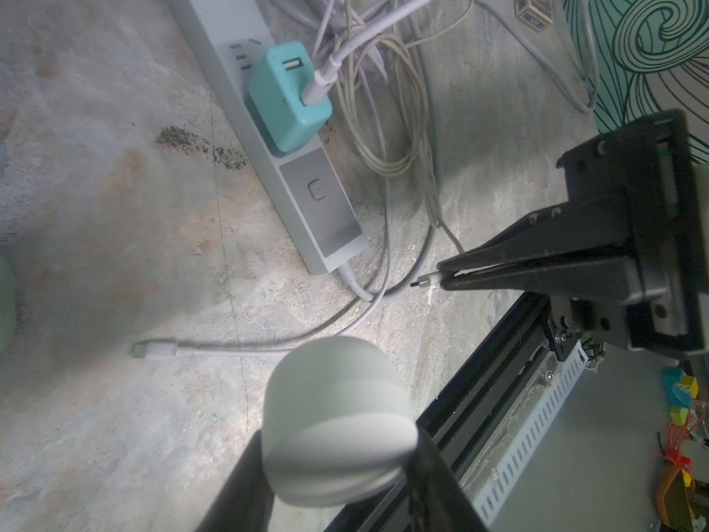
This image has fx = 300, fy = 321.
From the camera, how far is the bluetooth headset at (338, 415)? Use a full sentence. In this image, the depth of the bluetooth headset at (338, 415) is roughly 0.066 meters.
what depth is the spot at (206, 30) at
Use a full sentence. The camera sees the spot at (206, 30) at a depth of 0.179 meters.
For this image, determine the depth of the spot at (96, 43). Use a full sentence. The camera is separated from the spot at (96, 43) by 0.172 meters.
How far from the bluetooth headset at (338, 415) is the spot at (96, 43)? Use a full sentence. The spot at (96, 43) and the bluetooth headset at (338, 415) are 0.243 meters apart.
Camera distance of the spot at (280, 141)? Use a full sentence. The estimated depth of the spot at (280, 141) from the camera is 0.176 meters.
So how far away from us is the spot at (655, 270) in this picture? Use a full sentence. In camera coordinates, the spot at (655, 270) has a depth of 0.131 meters.
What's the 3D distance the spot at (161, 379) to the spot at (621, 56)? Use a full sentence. The direct distance between the spot at (161, 379) and the spot at (621, 56) works out to 0.787 meters.
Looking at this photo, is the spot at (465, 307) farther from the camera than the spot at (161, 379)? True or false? true
